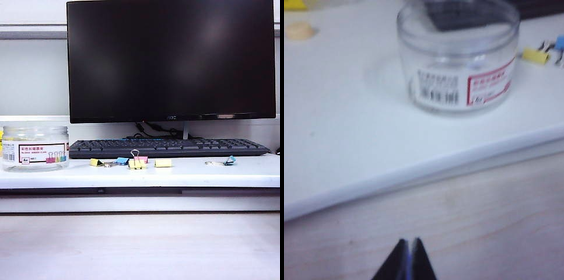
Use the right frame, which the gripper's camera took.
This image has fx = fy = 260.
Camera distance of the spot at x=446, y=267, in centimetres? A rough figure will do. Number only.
19
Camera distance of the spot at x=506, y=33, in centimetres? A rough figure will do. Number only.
19
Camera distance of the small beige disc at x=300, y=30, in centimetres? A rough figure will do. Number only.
35
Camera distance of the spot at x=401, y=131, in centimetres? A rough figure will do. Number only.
22
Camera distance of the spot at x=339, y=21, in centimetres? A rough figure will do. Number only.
39
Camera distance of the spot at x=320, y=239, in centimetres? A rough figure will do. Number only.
22
